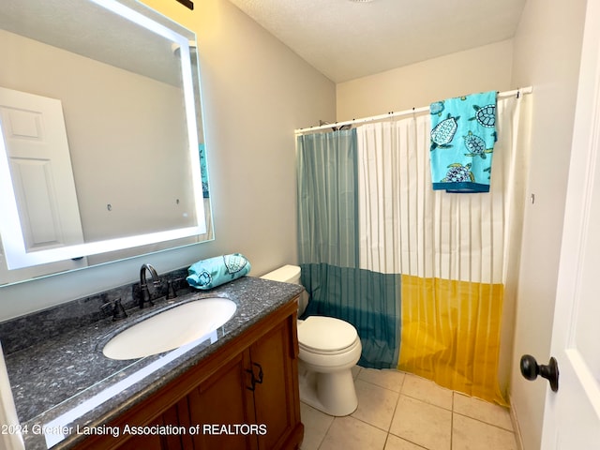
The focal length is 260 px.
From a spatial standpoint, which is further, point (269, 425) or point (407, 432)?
point (407, 432)

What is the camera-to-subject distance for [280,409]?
3.94ft

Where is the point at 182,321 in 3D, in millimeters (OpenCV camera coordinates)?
(-517, 422, 1150)

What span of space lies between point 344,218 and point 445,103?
3.07 ft

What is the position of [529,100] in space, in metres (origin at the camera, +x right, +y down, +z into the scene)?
(1.15, -0.62, 1.31)

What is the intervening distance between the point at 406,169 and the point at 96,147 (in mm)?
1631

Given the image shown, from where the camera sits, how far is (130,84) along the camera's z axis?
45.3 inches

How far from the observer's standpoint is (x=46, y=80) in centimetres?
91

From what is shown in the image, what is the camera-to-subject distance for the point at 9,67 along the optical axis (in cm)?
83

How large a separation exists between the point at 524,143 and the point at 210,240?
1744 mm

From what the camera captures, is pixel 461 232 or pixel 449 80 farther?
pixel 449 80

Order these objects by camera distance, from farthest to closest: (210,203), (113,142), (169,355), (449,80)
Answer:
(449,80) > (210,203) > (113,142) > (169,355)

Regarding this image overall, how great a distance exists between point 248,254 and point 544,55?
175 cm

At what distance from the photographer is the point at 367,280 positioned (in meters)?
1.93

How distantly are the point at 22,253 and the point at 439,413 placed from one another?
2.12 metres

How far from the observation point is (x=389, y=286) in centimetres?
186

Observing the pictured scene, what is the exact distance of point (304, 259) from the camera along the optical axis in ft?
7.04

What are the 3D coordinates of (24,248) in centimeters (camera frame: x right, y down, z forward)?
(-91, 8, 87)

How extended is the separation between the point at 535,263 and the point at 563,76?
0.75 m

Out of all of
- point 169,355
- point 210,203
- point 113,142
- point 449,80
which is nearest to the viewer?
point 169,355

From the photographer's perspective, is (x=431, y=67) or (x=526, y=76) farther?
(x=431, y=67)

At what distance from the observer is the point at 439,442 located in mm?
1372

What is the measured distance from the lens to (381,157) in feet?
5.74
